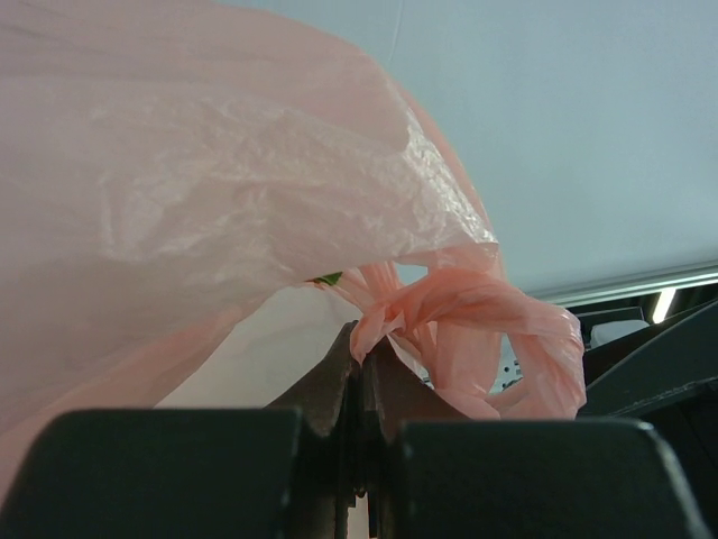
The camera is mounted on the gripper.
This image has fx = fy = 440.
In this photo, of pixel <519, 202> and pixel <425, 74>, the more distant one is pixel <519, 202>.
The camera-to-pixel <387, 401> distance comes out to 8.1 cm.
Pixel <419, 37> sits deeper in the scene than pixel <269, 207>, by 42.9 cm.
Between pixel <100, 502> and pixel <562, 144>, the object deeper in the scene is pixel <562, 144>.
